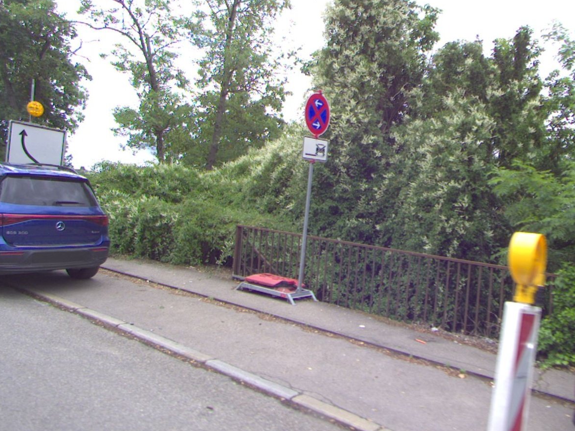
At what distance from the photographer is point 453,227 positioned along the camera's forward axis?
7481 millimetres

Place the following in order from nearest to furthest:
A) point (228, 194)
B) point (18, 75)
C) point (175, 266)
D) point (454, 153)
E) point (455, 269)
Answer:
point (455, 269) → point (454, 153) → point (175, 266) → point (228, 194) → point (18, 75)

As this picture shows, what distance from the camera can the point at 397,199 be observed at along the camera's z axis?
30.1ft

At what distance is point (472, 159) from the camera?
26.5 ft

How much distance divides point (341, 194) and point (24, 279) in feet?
17.9

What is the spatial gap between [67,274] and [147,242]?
1.77 meters

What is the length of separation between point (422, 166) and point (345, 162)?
5.37 ft

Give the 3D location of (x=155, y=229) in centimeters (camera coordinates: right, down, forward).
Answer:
(-253, 27, 994)

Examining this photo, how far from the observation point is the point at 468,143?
763 cm

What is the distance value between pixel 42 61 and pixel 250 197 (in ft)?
35.5

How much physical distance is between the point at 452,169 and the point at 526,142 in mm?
2979

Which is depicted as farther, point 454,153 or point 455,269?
point 454,153

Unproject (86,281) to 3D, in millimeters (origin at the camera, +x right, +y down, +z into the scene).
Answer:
(-3061, 989, 7988)

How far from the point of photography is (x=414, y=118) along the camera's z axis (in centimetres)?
1047

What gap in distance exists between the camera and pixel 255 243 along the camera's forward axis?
330 inches

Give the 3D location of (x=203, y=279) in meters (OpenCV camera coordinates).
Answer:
(-1.39, 1.05, 8.45)

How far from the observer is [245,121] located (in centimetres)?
1917

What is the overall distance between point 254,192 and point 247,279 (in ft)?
14.0

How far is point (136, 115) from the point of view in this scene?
647 inches

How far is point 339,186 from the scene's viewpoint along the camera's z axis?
957 centimetres

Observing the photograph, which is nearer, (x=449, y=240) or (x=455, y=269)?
(x=455, y=269)

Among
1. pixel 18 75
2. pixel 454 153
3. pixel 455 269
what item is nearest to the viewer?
pixel 455 269

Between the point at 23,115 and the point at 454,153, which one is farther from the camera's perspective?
the point at 23,115
